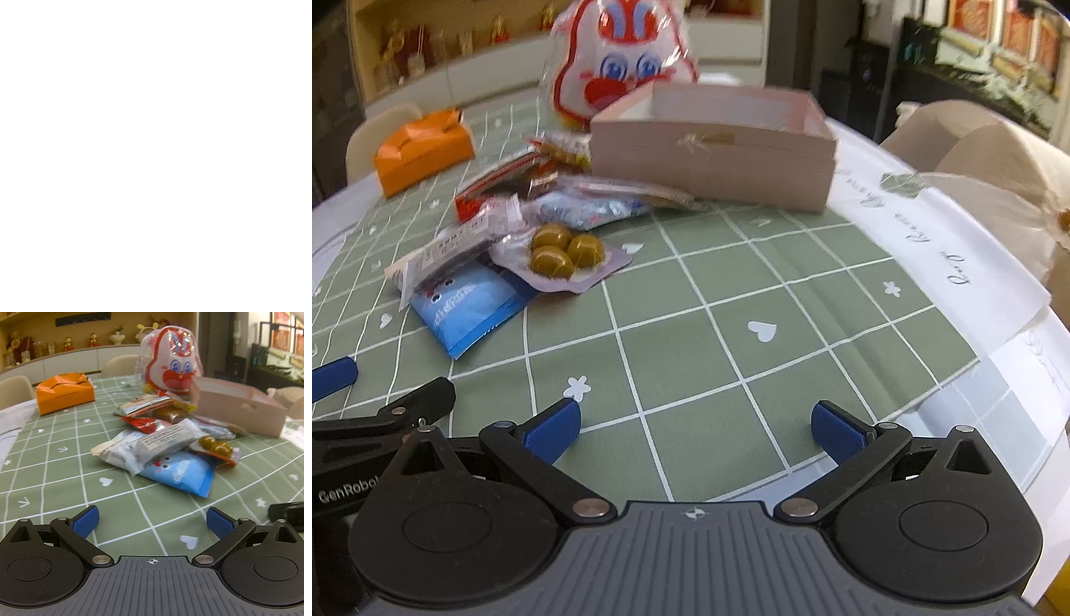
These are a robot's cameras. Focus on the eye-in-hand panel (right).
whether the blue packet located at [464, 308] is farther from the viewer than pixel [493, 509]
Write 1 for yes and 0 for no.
1
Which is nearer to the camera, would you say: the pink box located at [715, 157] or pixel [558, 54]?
That's the pink box located at [715, 157].
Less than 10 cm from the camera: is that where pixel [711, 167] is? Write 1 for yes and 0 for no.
0
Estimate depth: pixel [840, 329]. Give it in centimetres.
It's 18.1 cm away.
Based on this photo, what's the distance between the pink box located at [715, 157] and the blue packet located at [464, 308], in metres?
The distance is about 0.203 m.
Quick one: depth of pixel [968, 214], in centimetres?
Close to 27.6 cm.
